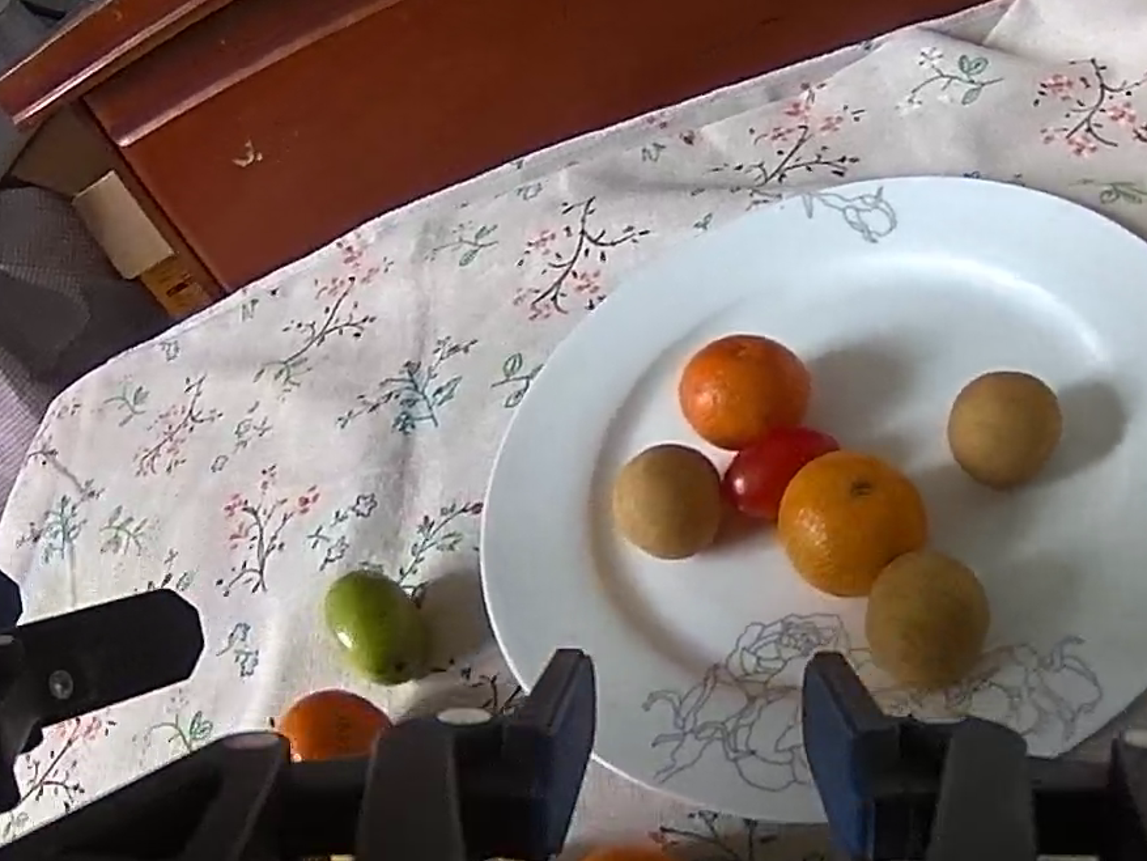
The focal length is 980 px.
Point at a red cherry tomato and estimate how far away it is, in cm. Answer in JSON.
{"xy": [768, 470], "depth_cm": 24.0}
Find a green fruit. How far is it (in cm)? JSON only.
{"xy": [374, 624], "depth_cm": 25.2}
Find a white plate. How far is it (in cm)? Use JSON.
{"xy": [1095, 300], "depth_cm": 25.1}
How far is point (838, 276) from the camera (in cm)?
29.7
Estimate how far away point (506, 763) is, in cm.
9.9
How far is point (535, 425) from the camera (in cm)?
29.1
